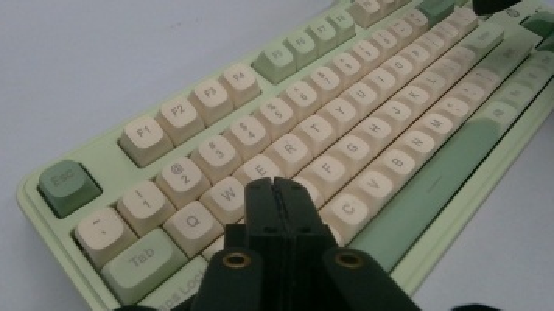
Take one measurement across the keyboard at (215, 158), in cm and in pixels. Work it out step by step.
Real size ≈ 24.9 cm
Opposite edges: (31, 173), (531, 135)
Size in pixels = √((531 - 31)² + (173 - 135)²) = 501 px
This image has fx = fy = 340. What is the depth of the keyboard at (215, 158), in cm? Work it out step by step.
Distance = focal length · real size / size in pixels = 340 · 24.9 / 501 = 16.9 cm
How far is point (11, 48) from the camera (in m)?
0.233
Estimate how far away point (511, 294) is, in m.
0.154
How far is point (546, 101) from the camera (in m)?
0.194
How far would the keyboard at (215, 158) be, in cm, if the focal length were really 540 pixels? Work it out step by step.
Distance = focal length · real size / size in pixels = 540 · 24.9 / 501 = 26.8 cm
